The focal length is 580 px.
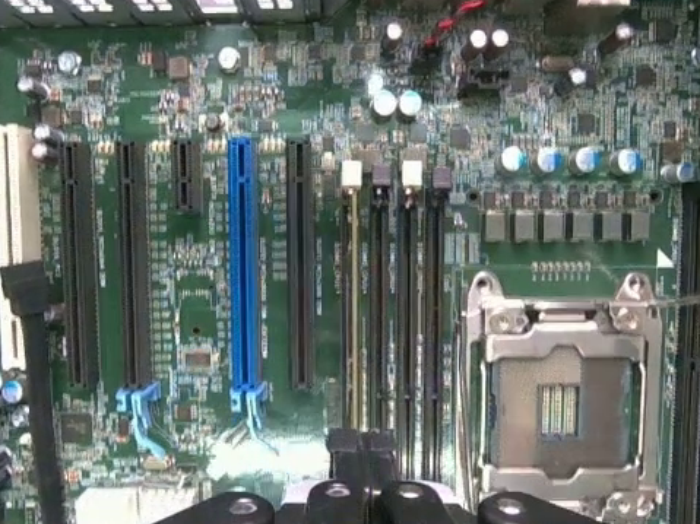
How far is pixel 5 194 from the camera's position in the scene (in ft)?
0.64

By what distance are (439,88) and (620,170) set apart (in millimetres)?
70

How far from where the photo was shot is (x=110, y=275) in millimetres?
212

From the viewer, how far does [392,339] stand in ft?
0.70

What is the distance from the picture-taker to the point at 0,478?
0.21m

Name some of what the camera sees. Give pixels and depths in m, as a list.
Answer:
- empty CPU socket [560,403]: 0.215 m

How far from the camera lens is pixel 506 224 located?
211 millimetres

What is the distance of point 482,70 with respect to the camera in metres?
0.20

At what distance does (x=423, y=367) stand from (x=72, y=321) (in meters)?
0.13

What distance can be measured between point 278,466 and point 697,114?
0.664ft

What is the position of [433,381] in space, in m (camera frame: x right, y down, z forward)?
(0.031, 0.044, 0.214)

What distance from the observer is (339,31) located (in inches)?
8.21

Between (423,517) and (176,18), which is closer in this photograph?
(423,517)

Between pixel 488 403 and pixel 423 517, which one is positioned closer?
pixel 423 517

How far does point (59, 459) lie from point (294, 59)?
0.18 metres

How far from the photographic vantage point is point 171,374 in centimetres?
21.4

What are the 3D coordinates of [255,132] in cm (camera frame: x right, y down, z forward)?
(-3.5, -4.7, 21.0)
